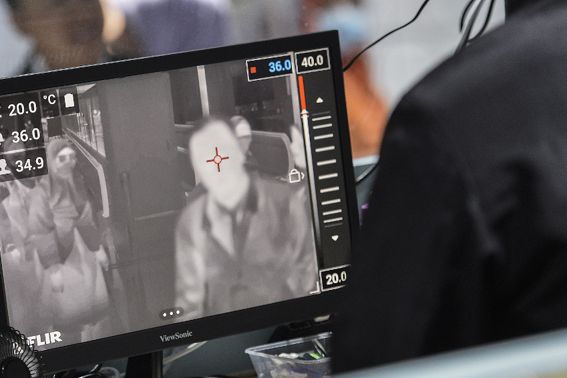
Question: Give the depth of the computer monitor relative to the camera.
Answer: approx. 1.30 m

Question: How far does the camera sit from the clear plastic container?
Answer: approx. 1.36 m

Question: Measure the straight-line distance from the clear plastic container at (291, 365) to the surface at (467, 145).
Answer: approx. 0.60 m

